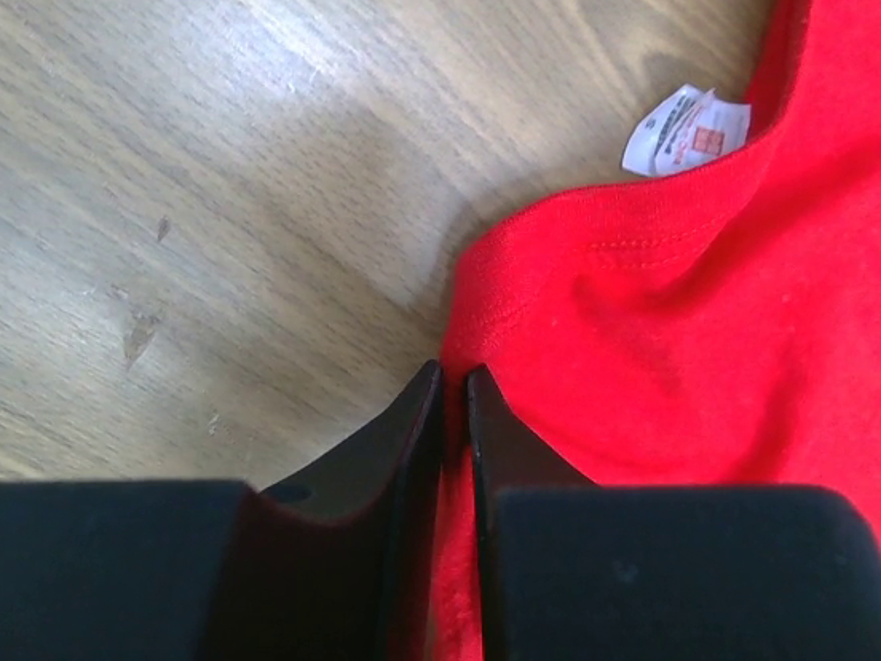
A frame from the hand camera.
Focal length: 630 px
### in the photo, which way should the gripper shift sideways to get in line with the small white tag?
right

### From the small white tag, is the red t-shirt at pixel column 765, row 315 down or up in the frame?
down

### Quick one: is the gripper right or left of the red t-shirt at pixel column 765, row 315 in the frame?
left

